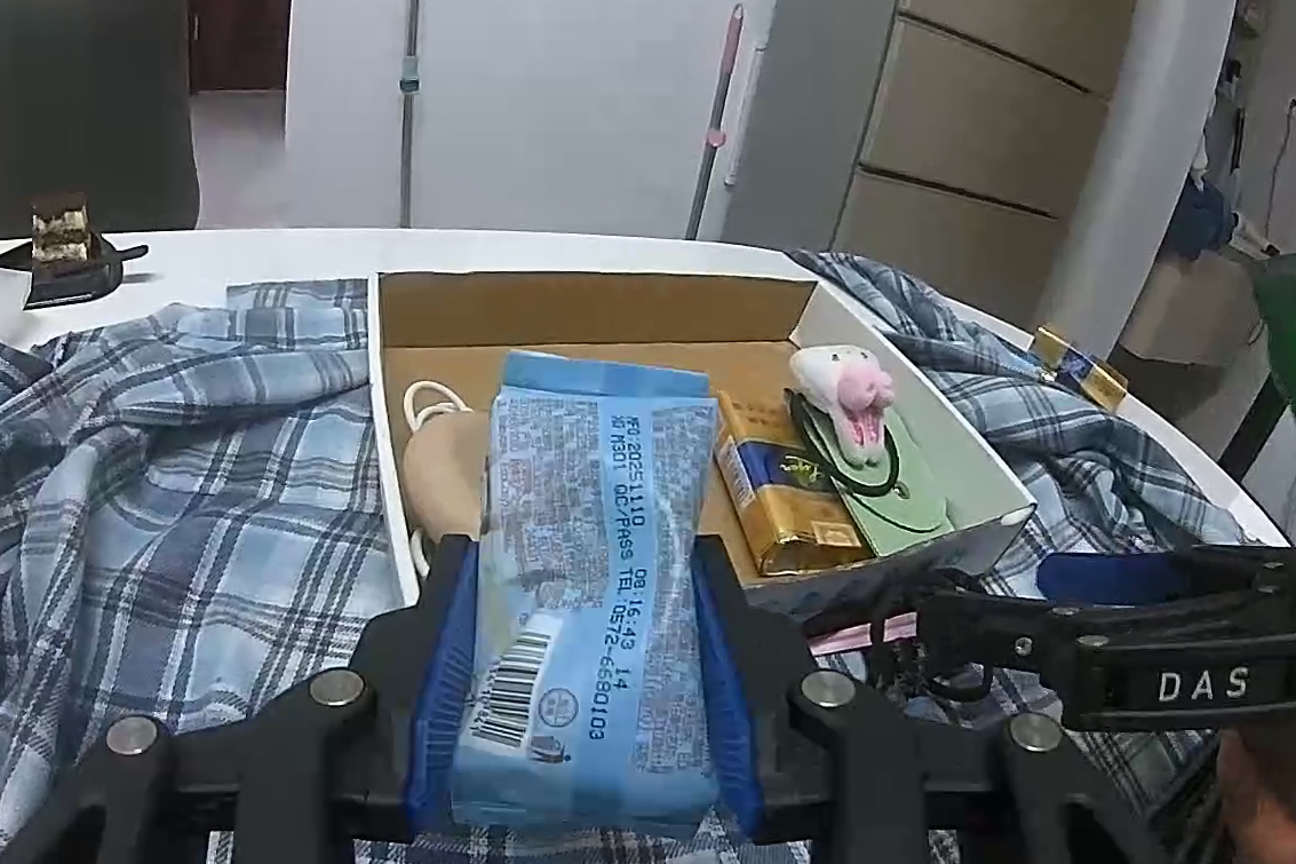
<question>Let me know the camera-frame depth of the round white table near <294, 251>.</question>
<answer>410 millimeters</answer>
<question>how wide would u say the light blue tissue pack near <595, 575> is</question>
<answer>34 millimeters</answer>
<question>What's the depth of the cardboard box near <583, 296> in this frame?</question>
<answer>338 millimeters</answer>
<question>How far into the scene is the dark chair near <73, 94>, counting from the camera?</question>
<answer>721 millimeters</answer>
